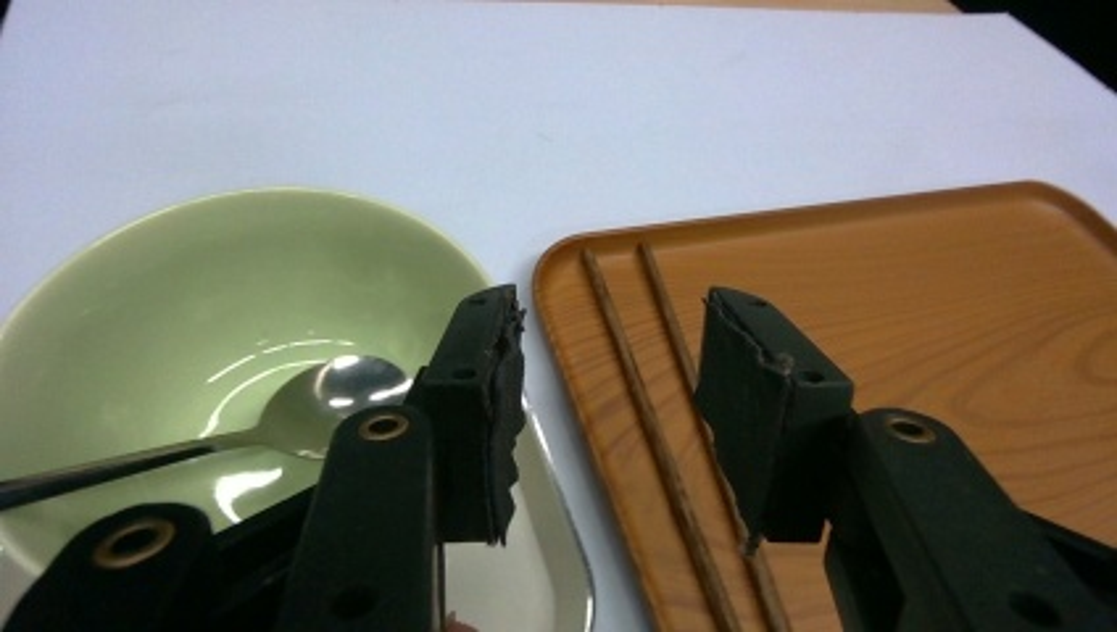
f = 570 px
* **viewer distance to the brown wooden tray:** 29.4 cm
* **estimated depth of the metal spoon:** 17.4 cm
